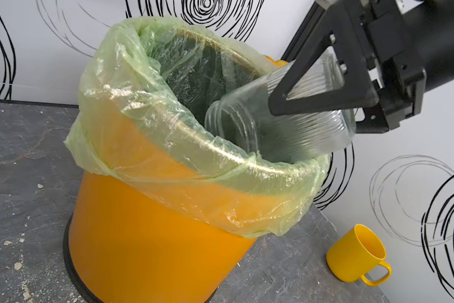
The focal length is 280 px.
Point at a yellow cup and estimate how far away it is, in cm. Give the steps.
Pixel: (355, 253)
Endpoints: (341, 280), (382, 243)
Apparent size = sqrt((382 - 341)^2 + (280 - 243)^2) = 55 px
Physical size ≈ 11.1 cm
Distance = focal length * physical size / apparent size = 280 * 11.1 / 55 = 56.5 cm
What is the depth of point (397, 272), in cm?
69.3
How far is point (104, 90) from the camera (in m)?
0.199
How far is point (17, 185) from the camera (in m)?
0.390
